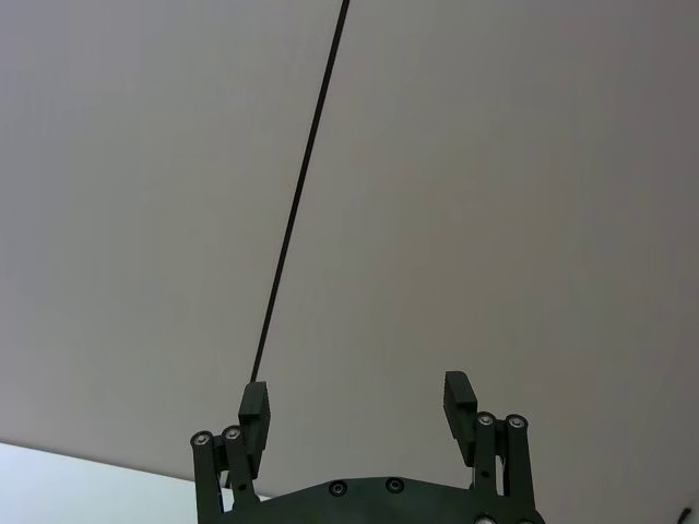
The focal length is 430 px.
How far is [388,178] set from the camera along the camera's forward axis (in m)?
0.27

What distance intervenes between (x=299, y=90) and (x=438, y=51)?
81 millimetres

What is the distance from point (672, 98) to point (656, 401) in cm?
21.2

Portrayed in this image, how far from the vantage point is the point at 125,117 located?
0.25 m

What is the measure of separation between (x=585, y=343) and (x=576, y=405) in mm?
52

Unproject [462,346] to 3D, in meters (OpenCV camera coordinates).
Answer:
(0.082, 0.060, 0.306)

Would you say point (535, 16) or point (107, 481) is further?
point (107, 481)

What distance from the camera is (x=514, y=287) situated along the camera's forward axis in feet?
0.95

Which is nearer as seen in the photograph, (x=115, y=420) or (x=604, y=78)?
(x=604, y=78)

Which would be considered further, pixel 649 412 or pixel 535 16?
pixel 649 412

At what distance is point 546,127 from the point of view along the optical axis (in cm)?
25.4

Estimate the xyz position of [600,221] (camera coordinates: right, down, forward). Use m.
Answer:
(0.160, -0.026, 0.272)

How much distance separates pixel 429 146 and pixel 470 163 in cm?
2.7

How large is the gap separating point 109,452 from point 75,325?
11.9 cm

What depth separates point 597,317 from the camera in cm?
29.5

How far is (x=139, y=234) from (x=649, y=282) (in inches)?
13.26

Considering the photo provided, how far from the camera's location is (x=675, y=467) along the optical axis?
32.5cm

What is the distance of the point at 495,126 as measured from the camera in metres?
0.25

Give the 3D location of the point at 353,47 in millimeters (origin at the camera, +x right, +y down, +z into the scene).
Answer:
(3, -120, 240)

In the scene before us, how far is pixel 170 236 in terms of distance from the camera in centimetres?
27.5

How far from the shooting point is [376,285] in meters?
0.29
